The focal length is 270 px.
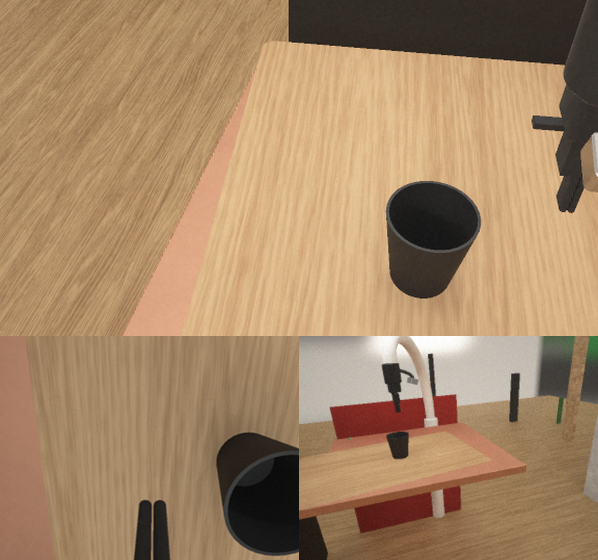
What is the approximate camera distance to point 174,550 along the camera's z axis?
1.089 ft

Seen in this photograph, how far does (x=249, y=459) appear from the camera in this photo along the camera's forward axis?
0.201 meters

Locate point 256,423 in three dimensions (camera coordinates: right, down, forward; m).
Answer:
(0.110, -0.025, 0.278)

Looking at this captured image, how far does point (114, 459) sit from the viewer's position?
295 millimetres

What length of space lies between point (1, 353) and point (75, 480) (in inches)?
5.72

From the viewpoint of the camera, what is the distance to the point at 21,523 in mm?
325

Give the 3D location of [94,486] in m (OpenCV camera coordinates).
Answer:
(-0.062, 0.043, 0.306)

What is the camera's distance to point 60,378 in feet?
0.879

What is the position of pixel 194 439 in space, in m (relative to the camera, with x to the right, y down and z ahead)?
(0.047, -0.009, 0.285)

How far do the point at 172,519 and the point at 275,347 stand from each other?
210 millimetres

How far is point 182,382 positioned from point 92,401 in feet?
0.299

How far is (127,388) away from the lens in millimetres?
270

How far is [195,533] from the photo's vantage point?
1.061 ft

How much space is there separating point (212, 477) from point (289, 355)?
142mm

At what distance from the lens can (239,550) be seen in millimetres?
330

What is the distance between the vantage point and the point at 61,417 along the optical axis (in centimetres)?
28.1
